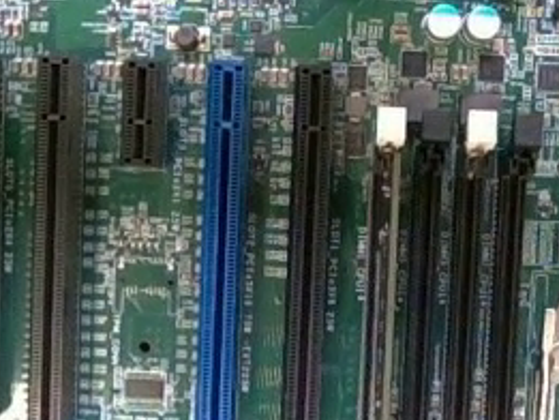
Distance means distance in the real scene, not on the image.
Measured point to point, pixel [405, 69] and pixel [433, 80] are 7mm apart.
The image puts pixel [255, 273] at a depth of 210mm.
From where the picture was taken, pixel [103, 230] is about 213mm away.
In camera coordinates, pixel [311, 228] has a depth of 205mm.
